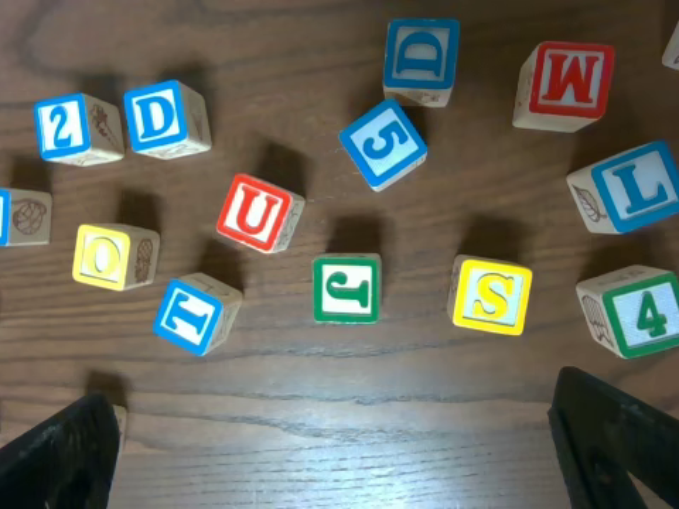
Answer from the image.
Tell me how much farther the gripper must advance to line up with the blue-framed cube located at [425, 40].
~14.6cm
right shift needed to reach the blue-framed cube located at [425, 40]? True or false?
true
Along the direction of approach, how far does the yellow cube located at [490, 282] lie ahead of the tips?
~10.4cm
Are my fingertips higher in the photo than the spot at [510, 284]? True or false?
false
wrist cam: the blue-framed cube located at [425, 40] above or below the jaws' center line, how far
up: 7.3cm
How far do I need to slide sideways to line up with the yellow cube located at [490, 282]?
right: 7.3cm
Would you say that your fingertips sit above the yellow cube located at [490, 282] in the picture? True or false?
false
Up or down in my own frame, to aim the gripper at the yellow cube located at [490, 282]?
down
